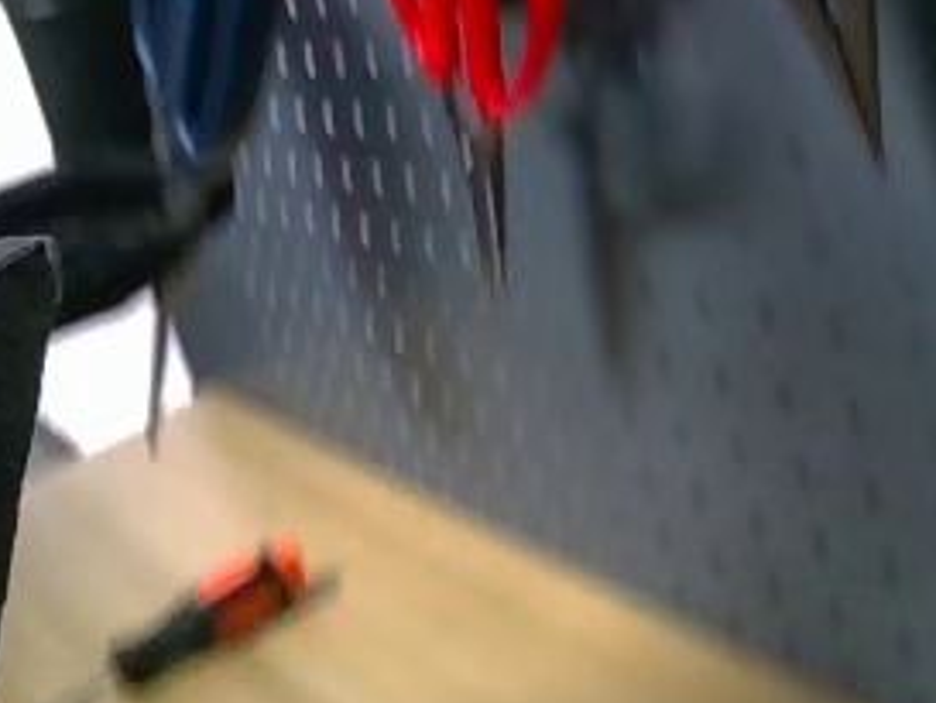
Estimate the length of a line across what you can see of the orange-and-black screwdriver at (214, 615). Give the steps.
Physical size ≈ 8.9 cm
Endpoints: (117, 676), (303, 560)
Size in pixels = √((303 − 117)² + (676 − 560)²) = 219 px
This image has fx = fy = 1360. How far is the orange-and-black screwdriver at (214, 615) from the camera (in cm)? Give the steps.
Depth = focal length × physical size / size in pixels = 1360 × 8.9 / 219 = 55.3 cm
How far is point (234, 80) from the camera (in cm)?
45.9
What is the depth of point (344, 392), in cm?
64.3
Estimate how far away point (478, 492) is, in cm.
56.8
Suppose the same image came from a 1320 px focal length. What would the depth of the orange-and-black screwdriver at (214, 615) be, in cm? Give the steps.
Depth = focal length × physical size / size in pixels = 1320 × 8.9 / 219 = 53.6 cm
